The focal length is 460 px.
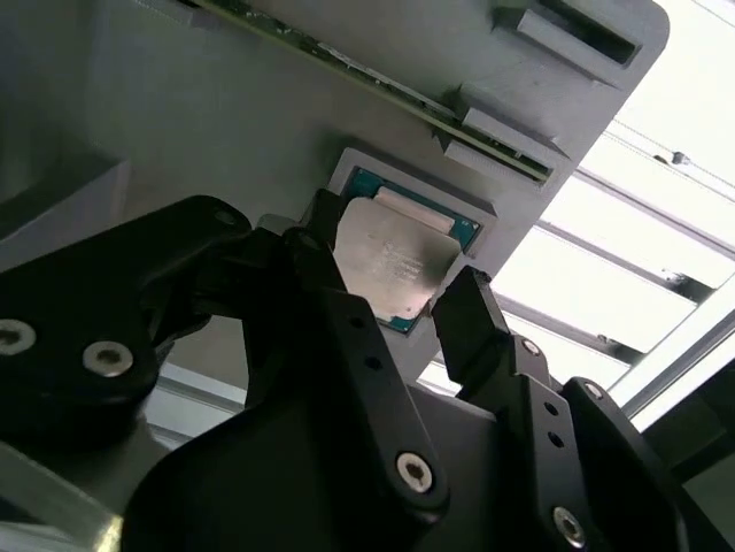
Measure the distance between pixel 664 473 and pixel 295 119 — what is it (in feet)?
0.452

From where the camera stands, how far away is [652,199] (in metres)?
0.168

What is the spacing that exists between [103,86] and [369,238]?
101mm

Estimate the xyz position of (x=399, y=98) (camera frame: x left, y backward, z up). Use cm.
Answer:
(-0.9, -12.4, 4.8)

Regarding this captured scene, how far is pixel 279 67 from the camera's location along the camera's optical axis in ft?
0.468

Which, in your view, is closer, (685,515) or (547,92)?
(685,515)

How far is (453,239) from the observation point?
15.7cm

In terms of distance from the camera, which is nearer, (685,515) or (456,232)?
(685,515)

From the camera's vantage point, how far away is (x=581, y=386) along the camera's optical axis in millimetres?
109

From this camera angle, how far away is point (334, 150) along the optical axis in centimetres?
15.6

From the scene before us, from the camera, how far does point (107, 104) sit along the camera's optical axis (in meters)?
0.151

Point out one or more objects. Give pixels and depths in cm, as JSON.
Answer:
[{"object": "cpu", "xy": [392, 259], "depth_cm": 16.1}]

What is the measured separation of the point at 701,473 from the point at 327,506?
1.895 metres

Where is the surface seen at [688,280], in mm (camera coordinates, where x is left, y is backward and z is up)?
(-134, -187, -3)

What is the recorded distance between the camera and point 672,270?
0.184m

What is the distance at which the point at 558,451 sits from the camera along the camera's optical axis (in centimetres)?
8.1

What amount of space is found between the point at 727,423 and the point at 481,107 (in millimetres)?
1415
